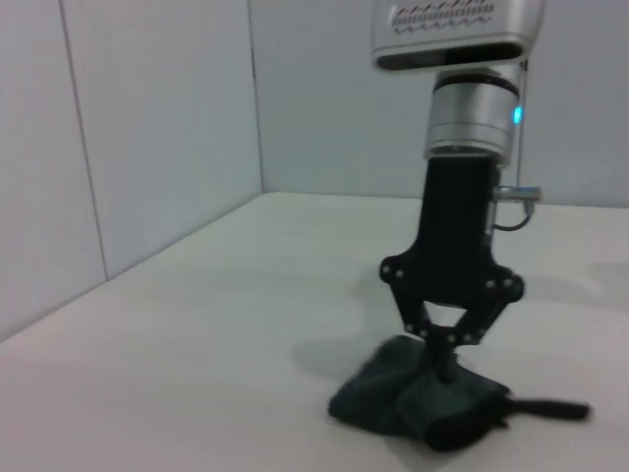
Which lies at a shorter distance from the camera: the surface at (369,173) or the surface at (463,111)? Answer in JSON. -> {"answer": "surface at (463,111)"}
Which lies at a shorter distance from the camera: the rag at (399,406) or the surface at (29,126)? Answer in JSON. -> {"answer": "rag at (399,406)"}
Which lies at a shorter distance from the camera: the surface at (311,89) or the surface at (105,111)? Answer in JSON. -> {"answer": "surface at (105,111)"}
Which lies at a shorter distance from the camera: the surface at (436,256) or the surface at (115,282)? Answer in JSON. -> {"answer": "surface at (436,256)"}
